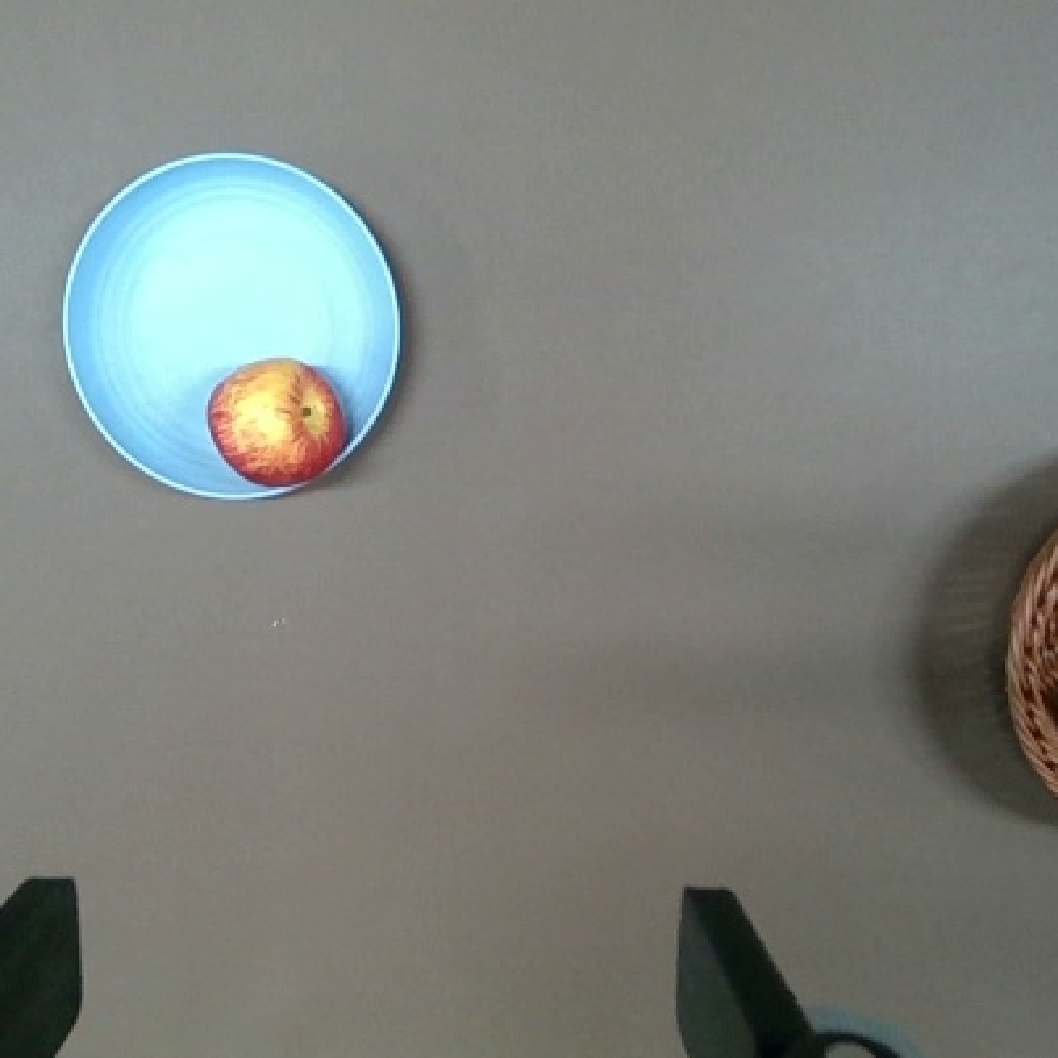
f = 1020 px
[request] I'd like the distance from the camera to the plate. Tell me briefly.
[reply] Approximately 0.612 m.
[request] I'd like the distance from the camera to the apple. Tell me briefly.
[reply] Approximately 0.571 m.
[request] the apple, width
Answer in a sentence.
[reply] I'd put it at 0.072 m.
